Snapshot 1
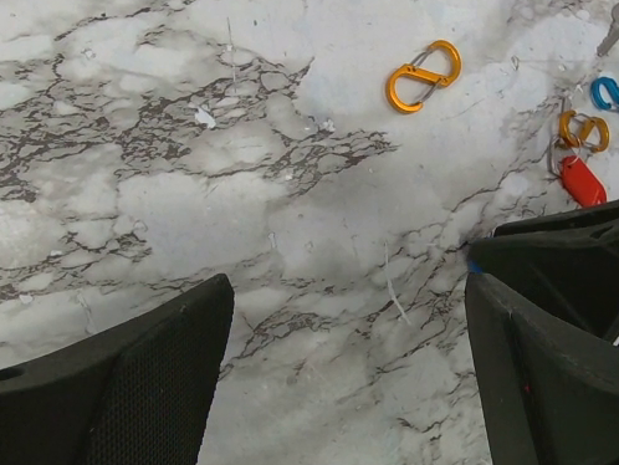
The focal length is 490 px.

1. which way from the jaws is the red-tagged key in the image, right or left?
right
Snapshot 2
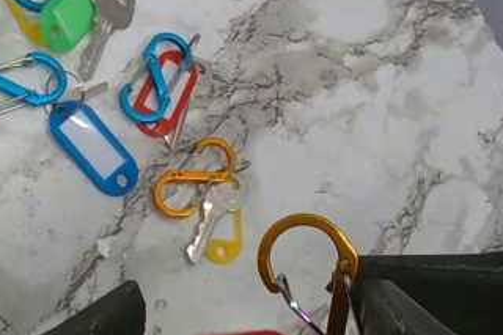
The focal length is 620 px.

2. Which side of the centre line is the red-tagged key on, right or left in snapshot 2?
left
